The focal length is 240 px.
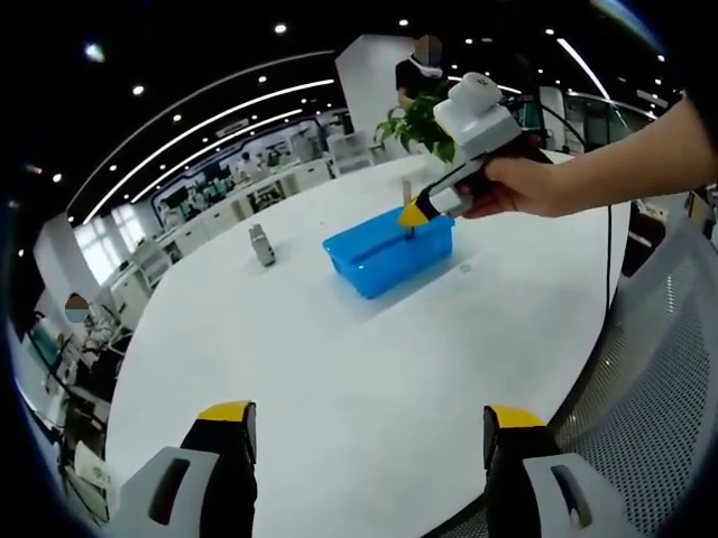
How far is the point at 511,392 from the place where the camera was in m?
0.165

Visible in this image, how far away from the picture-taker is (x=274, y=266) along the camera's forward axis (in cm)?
45.6

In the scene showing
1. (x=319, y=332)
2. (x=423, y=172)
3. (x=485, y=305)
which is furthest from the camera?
(x=423, y=172)

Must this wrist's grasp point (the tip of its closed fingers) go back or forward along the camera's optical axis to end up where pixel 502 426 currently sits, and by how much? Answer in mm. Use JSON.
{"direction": "back", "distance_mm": 38}

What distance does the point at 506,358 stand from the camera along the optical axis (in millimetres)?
192

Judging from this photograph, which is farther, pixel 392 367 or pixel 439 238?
pixel 439 238

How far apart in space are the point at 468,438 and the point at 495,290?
17.9cm

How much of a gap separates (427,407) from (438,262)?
0.697 ft

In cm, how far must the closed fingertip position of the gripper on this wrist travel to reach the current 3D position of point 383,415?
8.3

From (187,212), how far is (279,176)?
130.89 inches

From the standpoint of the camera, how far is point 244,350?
28.5 centimetres

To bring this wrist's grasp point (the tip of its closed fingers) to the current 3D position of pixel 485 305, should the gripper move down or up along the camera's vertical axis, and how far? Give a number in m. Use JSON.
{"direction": "up", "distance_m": 0.042}

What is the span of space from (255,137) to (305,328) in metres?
5.651

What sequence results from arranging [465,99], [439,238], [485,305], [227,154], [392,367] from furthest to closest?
[227,154], [439,238], [485,305], [392,367], [465,99]

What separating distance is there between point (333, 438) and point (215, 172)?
18.863 ft

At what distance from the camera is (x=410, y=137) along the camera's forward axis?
0.624 m

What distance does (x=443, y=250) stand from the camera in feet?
1.091

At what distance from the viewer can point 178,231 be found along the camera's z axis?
6.348ft

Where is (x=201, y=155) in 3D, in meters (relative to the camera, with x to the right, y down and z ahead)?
(-3.794, -3.014, 3.587)

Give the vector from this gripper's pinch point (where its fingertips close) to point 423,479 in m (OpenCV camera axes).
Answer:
(0.035, 0.081, 0.016)

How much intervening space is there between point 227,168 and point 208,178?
493 millimetres

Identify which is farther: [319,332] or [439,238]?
[439,238]

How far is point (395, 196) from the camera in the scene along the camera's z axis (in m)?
0.611

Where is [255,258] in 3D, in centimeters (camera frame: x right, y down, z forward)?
(-28.4, -7.9, 52.4)

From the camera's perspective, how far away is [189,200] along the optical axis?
3.781m

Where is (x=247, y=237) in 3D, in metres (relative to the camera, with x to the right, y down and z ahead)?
(-0.414, -0.178, 0.696)

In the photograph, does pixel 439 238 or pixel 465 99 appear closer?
pixel 465 99
